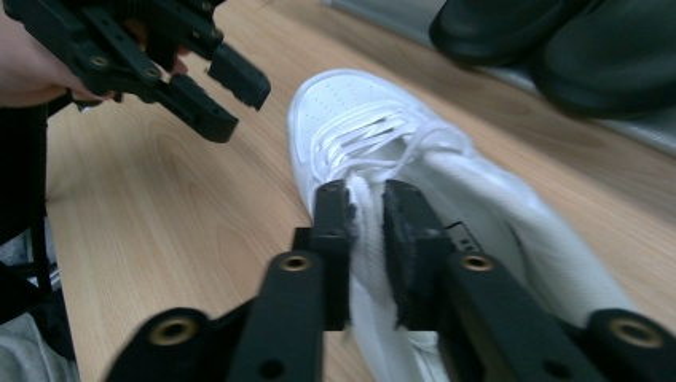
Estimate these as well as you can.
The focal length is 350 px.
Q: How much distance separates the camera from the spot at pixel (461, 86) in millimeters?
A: 275 millimetres
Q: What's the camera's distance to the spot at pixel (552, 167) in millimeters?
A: 218 millimetres
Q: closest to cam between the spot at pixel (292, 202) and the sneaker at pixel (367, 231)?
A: the sneaker at pixel (367, 231)
